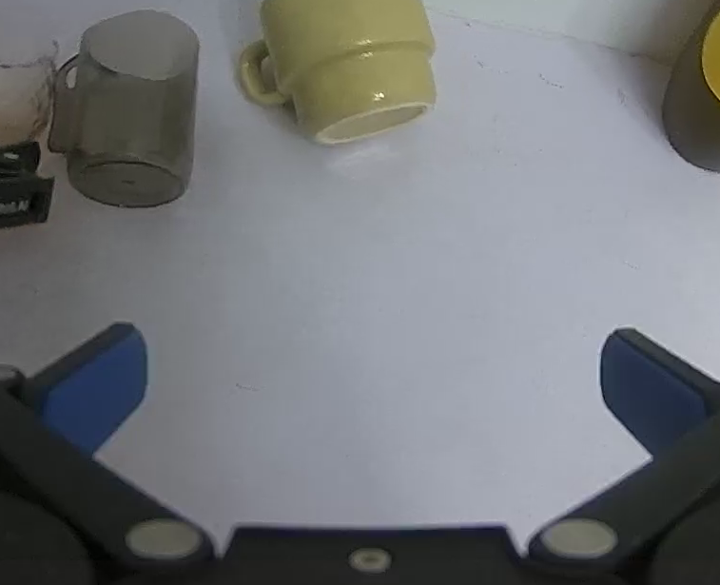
(1) is the camera less than 78 cm away from the pale yellow mug
True or false?
Solution: True.
(2) If I'm looking through this camera, how far away is the spot at <229, 4>? Use cm.
Solution: Approximately 41.6 cm.
(3) Looking at this photo, what's the depth of the white table at <450, 234>? Use cm.
Solution: Approximately 38.7 cm.
(4) Would you say the spot at <541, 355> sits under 20 cm away from the camera? True or false?
Solution: False.
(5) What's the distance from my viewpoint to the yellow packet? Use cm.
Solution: I'd need a view that shows the yellow packet, and this one doesn't.
